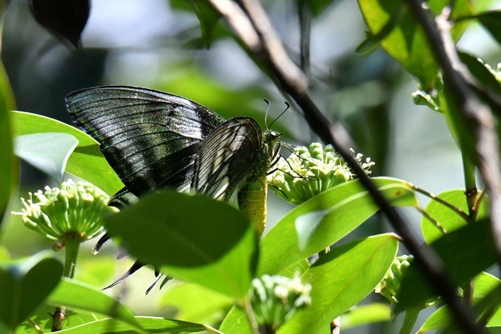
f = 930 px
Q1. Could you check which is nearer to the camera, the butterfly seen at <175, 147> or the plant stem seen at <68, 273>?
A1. plant stem

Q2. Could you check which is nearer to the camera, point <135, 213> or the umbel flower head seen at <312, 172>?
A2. point <135, 213>

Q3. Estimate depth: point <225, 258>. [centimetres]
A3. 15.3

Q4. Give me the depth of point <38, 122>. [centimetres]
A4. 18.7

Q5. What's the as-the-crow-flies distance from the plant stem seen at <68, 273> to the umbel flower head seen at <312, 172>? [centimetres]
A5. 6.2

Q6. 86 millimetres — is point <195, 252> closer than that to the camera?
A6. No

